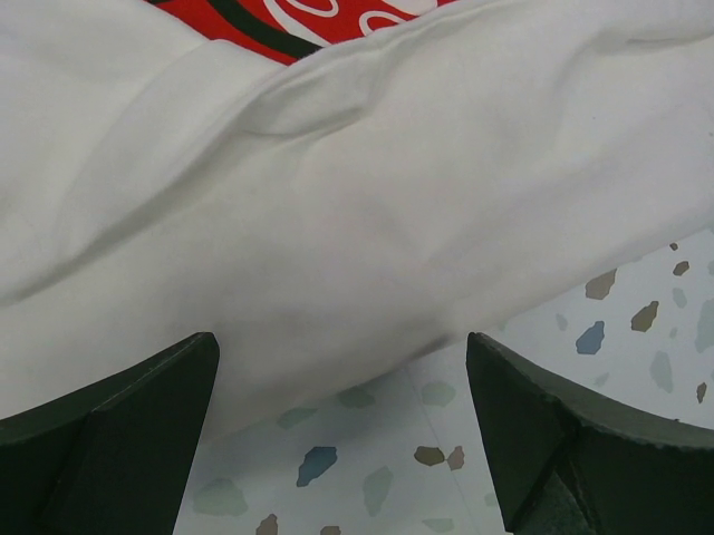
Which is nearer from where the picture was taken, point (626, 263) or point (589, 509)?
point (589, 509)

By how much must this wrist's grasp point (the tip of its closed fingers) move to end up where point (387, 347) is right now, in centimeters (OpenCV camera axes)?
(1.7, 0.6, 2.4)

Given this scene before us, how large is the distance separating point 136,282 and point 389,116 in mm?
112

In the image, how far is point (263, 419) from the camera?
163 millimetres

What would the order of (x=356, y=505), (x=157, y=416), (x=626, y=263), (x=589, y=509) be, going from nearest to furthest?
(x=589, y=509) → (x=157, y=416) → (x=356, y=505) → (x=626, y=263)

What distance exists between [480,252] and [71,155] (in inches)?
6.05

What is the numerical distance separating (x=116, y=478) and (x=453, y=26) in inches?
7.35

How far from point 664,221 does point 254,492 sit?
0.218 metres

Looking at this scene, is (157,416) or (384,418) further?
(384,418)

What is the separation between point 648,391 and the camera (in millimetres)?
208

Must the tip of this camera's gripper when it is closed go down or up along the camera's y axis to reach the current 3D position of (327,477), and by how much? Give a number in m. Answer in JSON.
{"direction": "down", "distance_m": 0.057}

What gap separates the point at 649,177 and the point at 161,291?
218mm

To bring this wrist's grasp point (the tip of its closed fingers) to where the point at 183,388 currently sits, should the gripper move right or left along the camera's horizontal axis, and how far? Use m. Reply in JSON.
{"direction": "left", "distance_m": 0.042}

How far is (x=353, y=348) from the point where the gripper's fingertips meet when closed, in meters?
0.021

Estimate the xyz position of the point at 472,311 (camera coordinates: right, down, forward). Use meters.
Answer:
(0.045, 0.017, 0.181)

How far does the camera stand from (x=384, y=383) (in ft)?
0.572

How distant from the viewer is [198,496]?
0.158 m

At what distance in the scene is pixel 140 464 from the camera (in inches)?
3.78

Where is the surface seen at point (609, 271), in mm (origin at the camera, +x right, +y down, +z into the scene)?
(113, 0, 199)

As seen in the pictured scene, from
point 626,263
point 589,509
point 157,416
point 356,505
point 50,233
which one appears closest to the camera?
point 589,509

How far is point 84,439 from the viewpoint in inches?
3.02

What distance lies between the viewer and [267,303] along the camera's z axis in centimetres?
16.1

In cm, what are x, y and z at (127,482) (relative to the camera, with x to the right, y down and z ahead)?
(-5.0, 4.5, 9.1)

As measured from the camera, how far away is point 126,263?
14.9cm

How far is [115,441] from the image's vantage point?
0.086 m

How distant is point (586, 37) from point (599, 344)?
0.138 metres

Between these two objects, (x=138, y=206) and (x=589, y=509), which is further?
(x=138, y=206)
